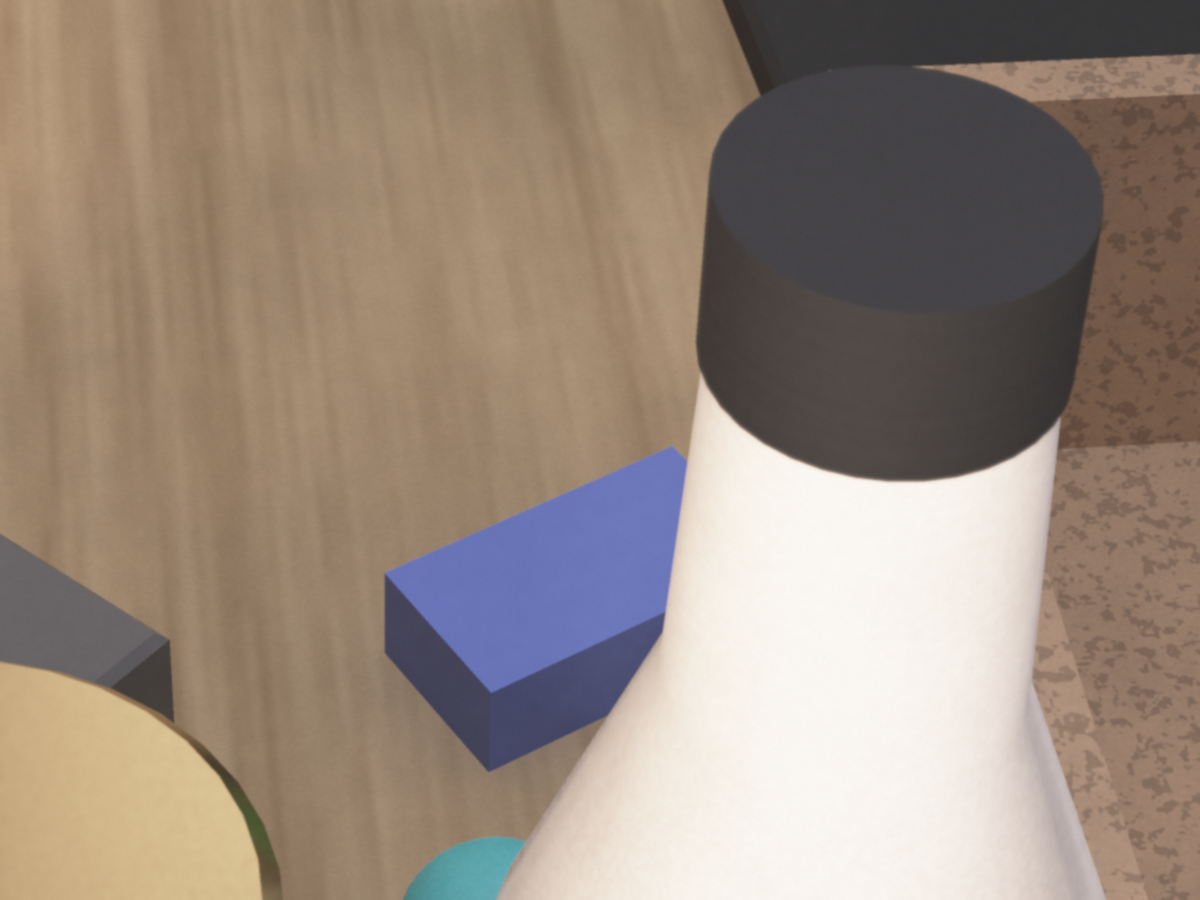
- Determine whether the block at x=540, y=611 is positioned at a distance of less than 0.3 metres from the camera.
a) No b) Yes
- a
- Determine whether pixel x=959, y=682 is positioned at a distance of less than 0.17 metres from the camera.
a) Yes b) No
- b
- Determine whether pixel x=1006, y=570 is positioned at a distance of less than 0.5 metres from the camera.
a) Yes b) No
- a
- Determine whether pixel x=1155, y=239 is positioned at a distance of less than 0.4 metres from the camera.
a) No b) Yes
- a
